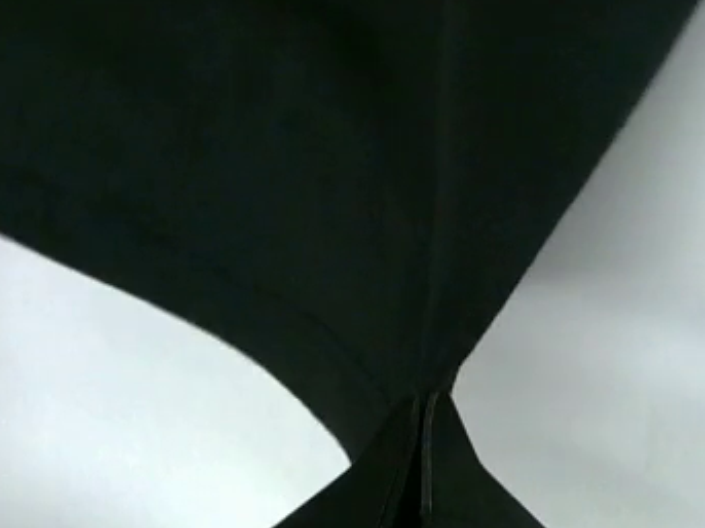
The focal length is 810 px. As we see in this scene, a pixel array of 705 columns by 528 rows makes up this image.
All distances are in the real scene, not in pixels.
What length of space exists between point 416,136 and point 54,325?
0.248 metres

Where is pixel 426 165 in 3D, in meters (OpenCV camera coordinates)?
(0.024, -0.031, 0.261)

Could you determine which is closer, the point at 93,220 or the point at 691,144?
the point at 691,144

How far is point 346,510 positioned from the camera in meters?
0.092

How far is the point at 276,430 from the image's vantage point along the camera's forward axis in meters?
0.346

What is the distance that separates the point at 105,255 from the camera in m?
0.354

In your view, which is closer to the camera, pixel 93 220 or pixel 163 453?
pixel 93 220

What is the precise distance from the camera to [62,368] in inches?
16.69

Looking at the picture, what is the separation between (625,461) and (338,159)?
0.471ft

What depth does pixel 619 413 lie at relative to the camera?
0.264 meters

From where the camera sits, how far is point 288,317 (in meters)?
0.306

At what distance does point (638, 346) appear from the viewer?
26.2cm

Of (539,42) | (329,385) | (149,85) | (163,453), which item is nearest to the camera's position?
(539,42)

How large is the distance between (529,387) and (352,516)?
0.204 m

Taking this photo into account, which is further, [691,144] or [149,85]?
[149,85]

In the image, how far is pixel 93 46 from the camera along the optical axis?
1.129 ft

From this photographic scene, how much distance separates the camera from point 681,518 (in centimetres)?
25.0

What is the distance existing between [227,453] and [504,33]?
217 millimetres

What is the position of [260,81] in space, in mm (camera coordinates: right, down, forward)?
(-33, -66, 305)

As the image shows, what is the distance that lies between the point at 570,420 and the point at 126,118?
21.0 cm

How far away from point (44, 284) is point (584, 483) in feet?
0.970

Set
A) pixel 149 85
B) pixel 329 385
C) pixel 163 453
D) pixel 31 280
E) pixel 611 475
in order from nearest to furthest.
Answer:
pixel 611 475 → pixel 329 385 → pixel 149 85 → pixel 163 453 → pixel 31 280

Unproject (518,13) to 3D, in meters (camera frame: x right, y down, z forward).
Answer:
(0.050, -0.075, 0.242)
